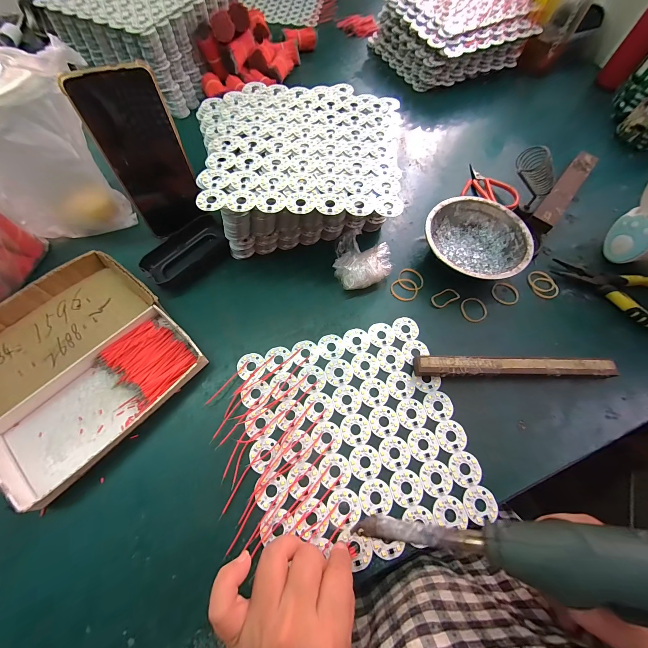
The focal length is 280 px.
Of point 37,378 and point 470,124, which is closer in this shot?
point 37,378

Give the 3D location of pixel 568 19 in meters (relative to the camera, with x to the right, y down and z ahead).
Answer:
(0.431, -0.537, 0.489)

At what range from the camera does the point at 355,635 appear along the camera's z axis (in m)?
0.225

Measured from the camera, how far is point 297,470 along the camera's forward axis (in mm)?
267

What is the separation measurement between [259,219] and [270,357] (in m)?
0.157

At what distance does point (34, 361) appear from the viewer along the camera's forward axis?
296 mm

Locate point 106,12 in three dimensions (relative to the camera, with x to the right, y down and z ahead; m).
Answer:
(-0.321, -0.460, 0.409)

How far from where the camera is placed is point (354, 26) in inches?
24.10

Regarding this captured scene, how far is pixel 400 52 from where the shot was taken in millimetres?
544

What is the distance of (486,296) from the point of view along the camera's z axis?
1.156 feet

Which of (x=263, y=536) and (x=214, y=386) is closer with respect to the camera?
(x=263, y=536)

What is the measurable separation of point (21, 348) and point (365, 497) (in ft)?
1.294

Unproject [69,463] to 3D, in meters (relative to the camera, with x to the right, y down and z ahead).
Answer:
(-0.240, 0.131, 0.262)

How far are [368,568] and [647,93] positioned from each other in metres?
0.806

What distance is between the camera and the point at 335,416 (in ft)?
0.947

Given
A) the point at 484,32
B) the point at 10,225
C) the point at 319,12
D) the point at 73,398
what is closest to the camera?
the point at 73,398

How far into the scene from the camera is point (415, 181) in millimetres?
436

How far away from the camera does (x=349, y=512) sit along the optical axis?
25.4 cm

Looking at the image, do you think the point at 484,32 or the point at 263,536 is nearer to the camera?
the point at 263,536

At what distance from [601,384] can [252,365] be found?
15.11 inches

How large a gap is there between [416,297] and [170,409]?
0.309m

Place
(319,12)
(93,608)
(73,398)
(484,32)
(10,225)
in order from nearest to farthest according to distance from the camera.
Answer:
(93,608)
(73,398)
(10,225)
(484,32)
(319,12)

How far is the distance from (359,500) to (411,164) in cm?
48.0
